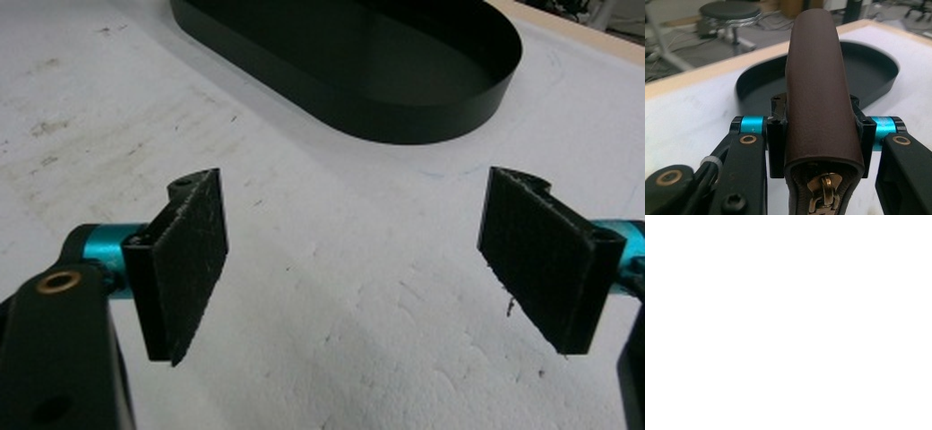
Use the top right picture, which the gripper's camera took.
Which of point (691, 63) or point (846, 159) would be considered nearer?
point (846, 159)

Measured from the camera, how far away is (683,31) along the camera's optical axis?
2.045 metres

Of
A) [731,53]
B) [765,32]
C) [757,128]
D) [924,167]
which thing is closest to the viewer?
[924,167]

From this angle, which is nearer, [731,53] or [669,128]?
[669,128]

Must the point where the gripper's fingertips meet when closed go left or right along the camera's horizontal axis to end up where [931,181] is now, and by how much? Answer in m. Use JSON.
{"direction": "right", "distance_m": 0.027}

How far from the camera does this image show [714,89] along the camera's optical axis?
310 mm

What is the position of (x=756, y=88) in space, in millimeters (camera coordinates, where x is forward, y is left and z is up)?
(308, 50, 30)

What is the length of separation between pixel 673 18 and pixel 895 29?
5.295ft

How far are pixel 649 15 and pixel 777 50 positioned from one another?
141.3cm

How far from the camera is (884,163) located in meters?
0.074

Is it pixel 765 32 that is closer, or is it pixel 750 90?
pixel 750 90

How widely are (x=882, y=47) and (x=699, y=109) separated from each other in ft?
1.396

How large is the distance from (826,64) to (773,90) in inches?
8.43

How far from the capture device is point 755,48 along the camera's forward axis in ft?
6.042

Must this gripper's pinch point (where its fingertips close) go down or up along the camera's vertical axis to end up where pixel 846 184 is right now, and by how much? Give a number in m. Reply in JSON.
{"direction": "down", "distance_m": 0.023}

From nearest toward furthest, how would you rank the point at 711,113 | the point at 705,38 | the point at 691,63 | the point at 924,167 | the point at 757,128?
the point at 924,167
the point at 757,128
the point at 711,113
the point at 691,63
the point at 705,38

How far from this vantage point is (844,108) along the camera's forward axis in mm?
85

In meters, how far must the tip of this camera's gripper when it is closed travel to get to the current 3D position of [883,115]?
0.209

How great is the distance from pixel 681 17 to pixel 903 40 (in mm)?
1656

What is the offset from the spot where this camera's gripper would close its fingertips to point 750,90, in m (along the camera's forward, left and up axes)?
(0.188, 0.072, 0.034)

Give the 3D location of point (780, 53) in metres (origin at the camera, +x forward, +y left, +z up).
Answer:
(0.441, 0.017, 0.123)

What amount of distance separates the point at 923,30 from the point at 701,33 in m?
2.925

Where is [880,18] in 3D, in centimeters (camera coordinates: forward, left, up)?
(293.6, -141.9, 137.9)

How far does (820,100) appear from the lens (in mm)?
85

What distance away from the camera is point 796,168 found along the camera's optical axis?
7.5cm

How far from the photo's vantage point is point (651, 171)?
20.3cm

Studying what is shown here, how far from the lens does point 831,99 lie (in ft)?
0.282
